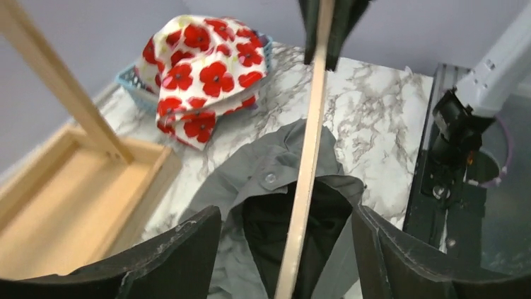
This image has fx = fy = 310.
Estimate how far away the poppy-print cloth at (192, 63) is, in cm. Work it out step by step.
Real size ≈ 20.1 cm
Edge pixels: (162, 28), (233, 111)
Apparent size = √((233 − 162)² + (111 − 28)²) = 109 px
Depth = focal length × real size ÷ apparent size = 310 × 20.1 ÷ 109 = 57.2 cm
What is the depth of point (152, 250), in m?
0.089
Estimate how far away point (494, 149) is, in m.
0.625
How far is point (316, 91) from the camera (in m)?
0.175
